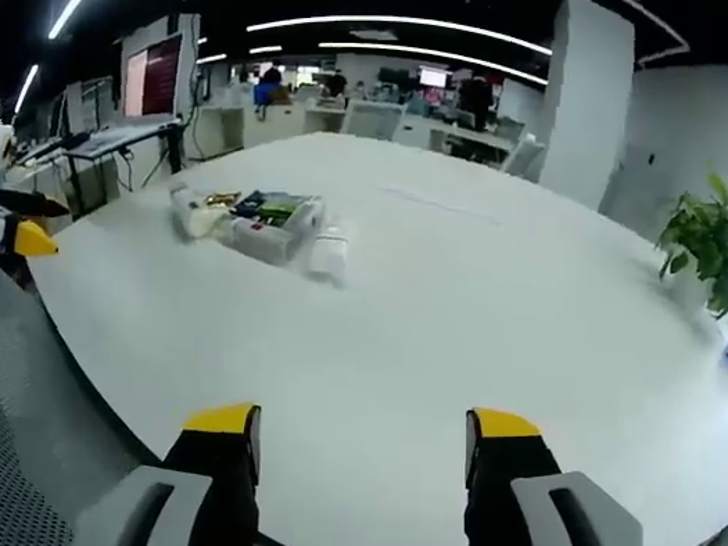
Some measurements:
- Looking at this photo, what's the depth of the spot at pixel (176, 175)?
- The spot at pixel (176, 175) is at a depth of 57.2 cm.
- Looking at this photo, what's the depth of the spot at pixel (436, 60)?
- The spot at pixel (436, 60) is at a depth of 443.9 cm.
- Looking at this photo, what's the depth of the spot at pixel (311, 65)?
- The spot at pixel (311, 65) is at a depth of 451.9 cm.
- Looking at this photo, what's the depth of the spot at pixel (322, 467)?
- The spot at pixel (322, 467) is at a depth of 15.5 cm.
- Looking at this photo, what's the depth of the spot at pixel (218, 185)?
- The spot at pixel (218, 185) is at a depth of 52.8 cm.
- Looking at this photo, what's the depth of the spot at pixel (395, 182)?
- The spot at pixel (395, 182) is at a depth of 64.5 cm.
